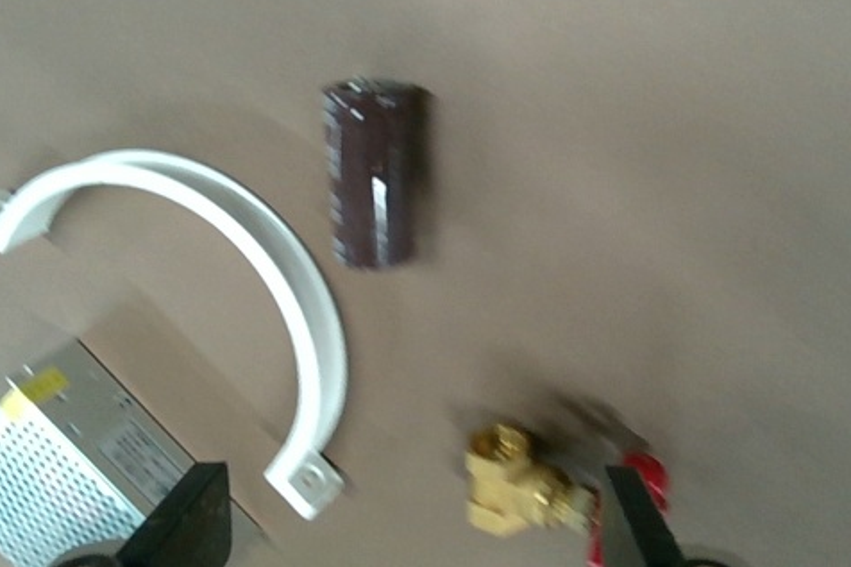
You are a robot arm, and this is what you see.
1. Suppose the white curved clamp at <6, 219> gets packed so it sits right over the dark brown cylindrical electrolytic capacitor at <374, 117>. In the photo, does the white curved clamp at <6, 219> move right or left?
right
2. Measuring each object's horizontal distance from the right edge of the image, which is farther, the white curved clamp at <6, 219> or the dark brown cylindrical electrolytic capacitor at <374, 117>?
the white curved clamp
